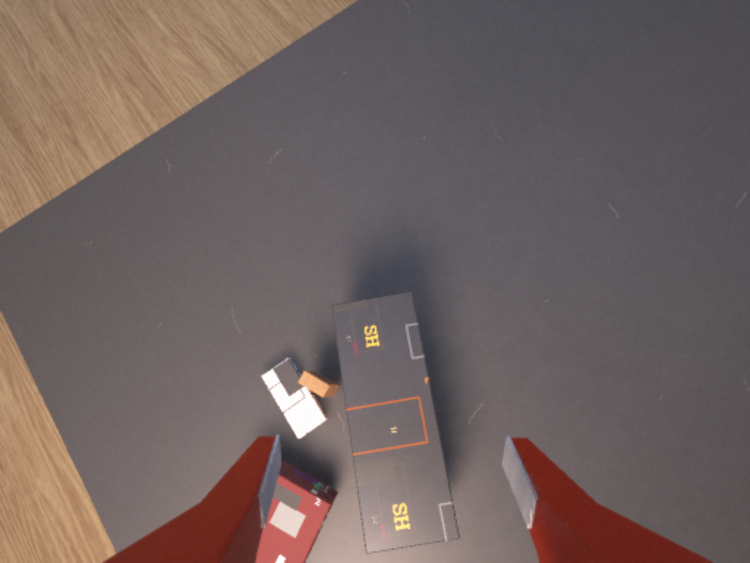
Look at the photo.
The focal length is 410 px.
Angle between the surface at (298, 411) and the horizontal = 0°
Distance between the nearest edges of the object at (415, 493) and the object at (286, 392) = 26 mm
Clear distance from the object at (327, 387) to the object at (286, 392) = 4 mm
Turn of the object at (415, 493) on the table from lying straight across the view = 81°
